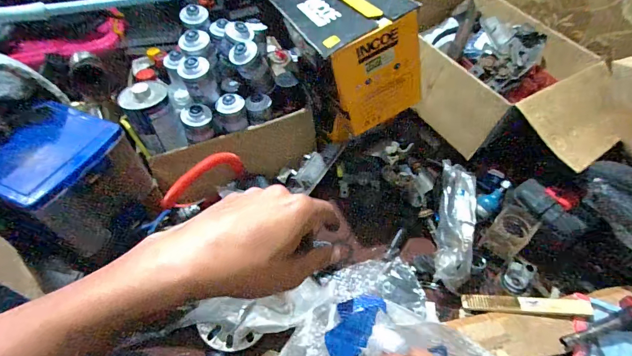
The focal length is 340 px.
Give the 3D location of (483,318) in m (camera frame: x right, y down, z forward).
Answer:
(0.326, 0.271, 0.668)

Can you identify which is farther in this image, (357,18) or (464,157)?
(464,157)

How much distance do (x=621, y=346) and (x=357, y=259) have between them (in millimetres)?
496

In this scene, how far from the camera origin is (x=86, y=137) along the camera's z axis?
21.55 inches

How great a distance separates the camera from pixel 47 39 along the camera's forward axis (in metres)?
0.789

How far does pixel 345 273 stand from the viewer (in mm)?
744

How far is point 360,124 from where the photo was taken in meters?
0.752

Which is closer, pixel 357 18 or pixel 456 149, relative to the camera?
pixel 357 18

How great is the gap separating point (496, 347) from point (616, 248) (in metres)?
0.296

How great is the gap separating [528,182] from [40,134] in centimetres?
89.7

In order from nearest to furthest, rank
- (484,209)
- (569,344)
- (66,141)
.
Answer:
(66,141)
(569,344)
(484,209)

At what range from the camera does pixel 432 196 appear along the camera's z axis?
789mm

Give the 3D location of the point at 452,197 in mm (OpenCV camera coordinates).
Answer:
(301, 43, 751)

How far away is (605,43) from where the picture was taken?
79.4cm

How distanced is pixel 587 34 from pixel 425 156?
0.482 meters

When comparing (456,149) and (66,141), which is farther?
(456,149)

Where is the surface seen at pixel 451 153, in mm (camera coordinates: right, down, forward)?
(328, -60, 821)

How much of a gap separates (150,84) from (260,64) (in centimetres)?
23.4

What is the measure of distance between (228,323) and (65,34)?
31.21 inches

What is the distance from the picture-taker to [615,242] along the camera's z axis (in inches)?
25.52

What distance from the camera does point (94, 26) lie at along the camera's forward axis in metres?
0.865

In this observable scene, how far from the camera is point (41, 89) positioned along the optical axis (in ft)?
1.876

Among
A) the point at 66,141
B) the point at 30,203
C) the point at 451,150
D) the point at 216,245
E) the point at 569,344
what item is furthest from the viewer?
the point at 451,150
